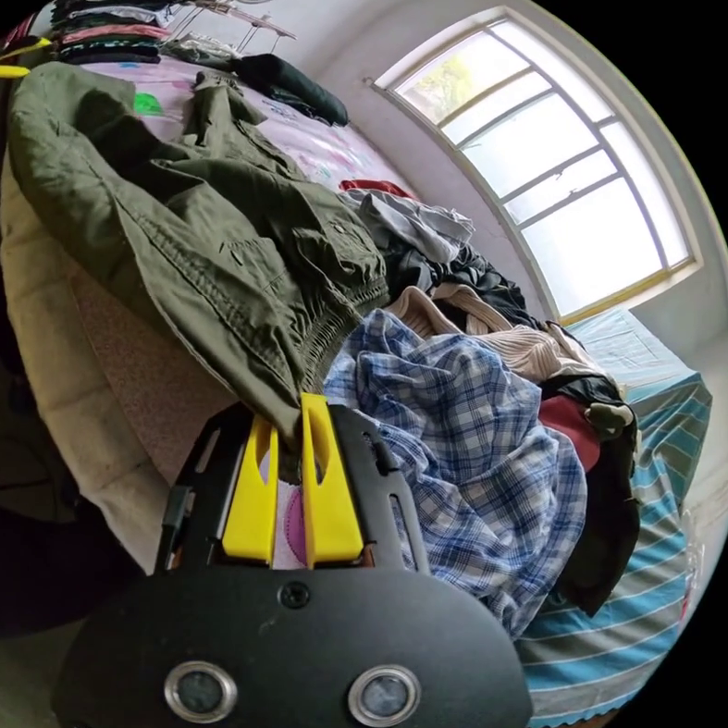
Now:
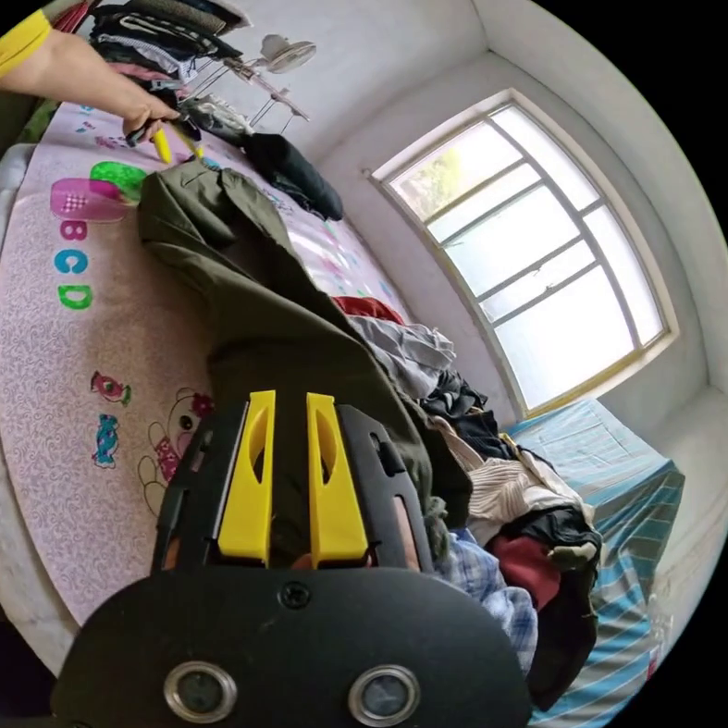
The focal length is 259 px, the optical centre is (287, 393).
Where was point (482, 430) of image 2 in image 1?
[509, 303]
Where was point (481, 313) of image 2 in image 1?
[506, 214]
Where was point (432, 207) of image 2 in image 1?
[444, 111]
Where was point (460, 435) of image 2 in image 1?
[487, 302]
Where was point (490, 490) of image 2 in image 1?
[521, 349]
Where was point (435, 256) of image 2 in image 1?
[453, 158]
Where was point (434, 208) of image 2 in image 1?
[446, 112]
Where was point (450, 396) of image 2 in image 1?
[475, 271]
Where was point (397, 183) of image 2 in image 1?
[403, 90]
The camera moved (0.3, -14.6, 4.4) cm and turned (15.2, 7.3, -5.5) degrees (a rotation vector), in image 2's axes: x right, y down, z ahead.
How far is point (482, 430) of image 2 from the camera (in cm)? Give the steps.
Match in image 1: (509, 303)
Lens distortion: too large to triangulate
Estimated depth ≈ 64.7 cm
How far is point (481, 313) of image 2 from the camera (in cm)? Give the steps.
Match in image 1: (506, 214)
Lens distortion: too large to triangulate
Estimated depth ≈ 169.4 cm
